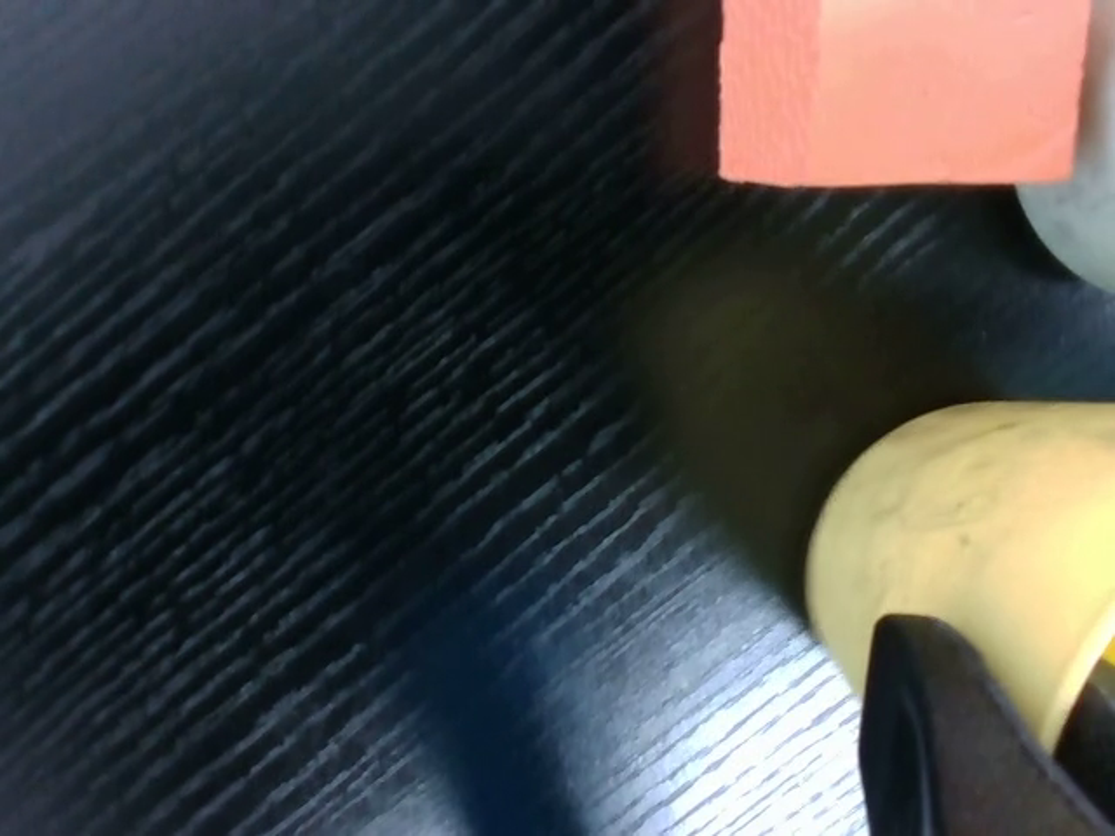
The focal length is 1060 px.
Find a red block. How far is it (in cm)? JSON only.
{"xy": [898, 86], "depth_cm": 12.9}
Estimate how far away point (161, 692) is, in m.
0.17
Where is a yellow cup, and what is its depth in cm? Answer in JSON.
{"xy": [950, 523], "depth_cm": 13.0}
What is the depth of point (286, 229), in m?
0.16
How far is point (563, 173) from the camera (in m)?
0.17
